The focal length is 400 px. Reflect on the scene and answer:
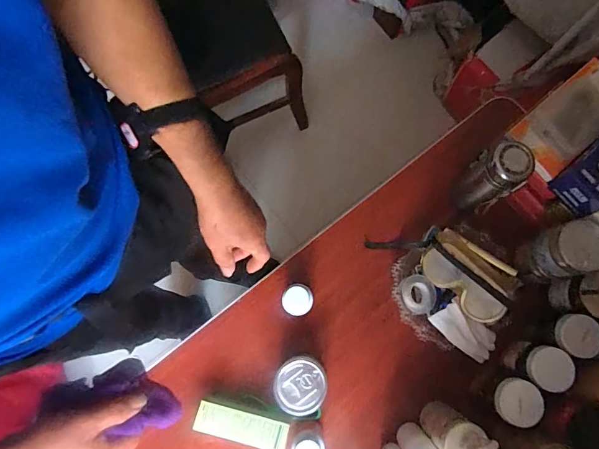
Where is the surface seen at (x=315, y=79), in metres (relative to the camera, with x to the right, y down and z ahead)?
(0.076, -0.658, 1.793)

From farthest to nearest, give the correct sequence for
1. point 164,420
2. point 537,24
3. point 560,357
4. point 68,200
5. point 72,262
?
point 537,24 > point 560,357 > point 164,420 > point 72,262 > point 68,200

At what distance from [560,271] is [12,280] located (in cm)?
68.3

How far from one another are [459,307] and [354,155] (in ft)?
3.734

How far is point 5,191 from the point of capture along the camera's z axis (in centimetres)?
28.3

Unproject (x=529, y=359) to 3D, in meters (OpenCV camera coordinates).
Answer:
(0.356, 0.209, 0.582)

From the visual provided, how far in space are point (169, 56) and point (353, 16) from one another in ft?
5.164

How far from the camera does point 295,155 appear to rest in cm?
171.7

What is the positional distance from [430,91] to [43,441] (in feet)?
5.337

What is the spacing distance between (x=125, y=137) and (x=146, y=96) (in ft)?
0.295

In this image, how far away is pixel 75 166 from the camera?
0.335 meters

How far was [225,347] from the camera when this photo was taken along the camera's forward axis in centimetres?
73.0

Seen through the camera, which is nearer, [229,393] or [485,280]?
[485,280]

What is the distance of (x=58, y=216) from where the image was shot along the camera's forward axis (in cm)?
33.4

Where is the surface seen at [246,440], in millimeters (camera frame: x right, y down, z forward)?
(-80, 333, 623)

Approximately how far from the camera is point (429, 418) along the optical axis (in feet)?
2.100

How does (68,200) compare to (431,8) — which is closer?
(68,200)

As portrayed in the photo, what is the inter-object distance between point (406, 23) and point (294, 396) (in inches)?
56.53

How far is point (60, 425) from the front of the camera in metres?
0.422

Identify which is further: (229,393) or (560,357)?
(229,393)

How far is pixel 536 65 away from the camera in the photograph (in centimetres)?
113.6

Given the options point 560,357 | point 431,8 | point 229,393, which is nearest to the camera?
point 560,357

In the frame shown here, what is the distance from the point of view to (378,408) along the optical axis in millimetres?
685
